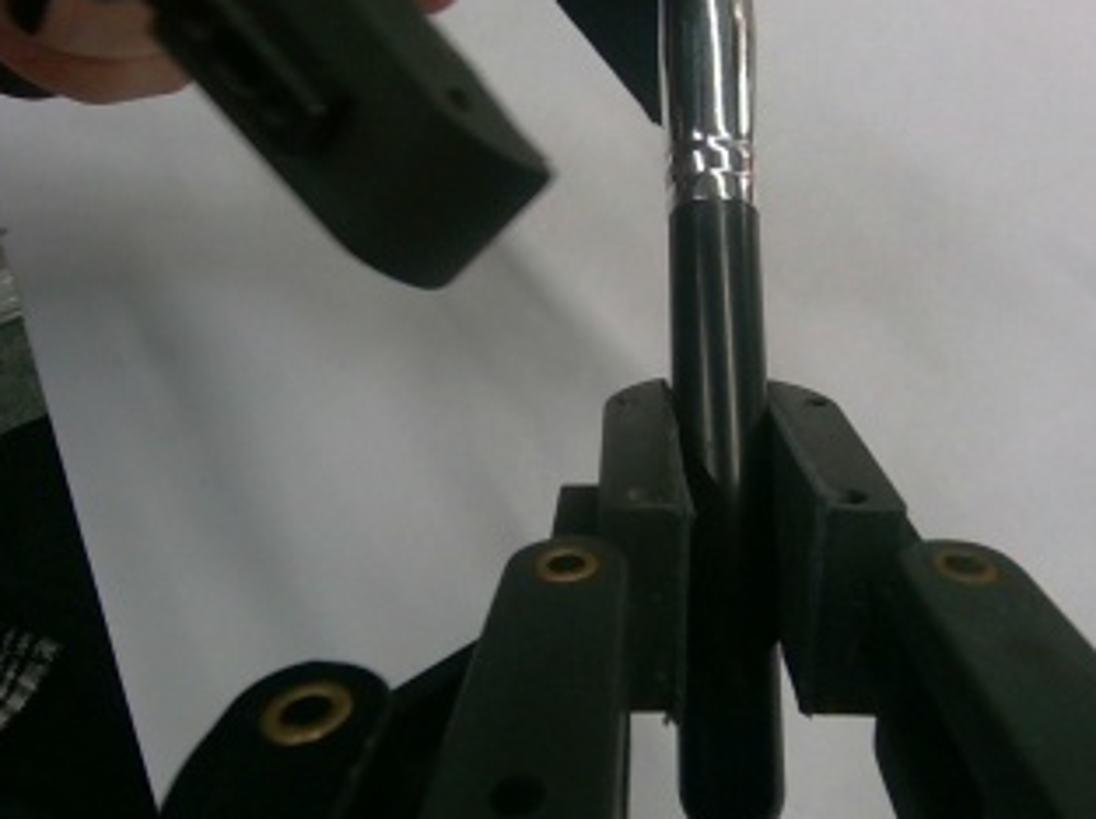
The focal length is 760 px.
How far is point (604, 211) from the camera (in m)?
0.245
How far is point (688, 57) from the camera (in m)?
0.090
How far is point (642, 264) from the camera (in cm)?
23.3
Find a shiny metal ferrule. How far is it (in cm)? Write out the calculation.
Location: (691, 29)
Edges: (663, 99), (751, 99)
Size in the image = 751 - 663 = 88 px
True size: about 1.0 cm
Depth = focal length * true size / size in the image = 760 * 1.0 / 88 = 8.6 cm
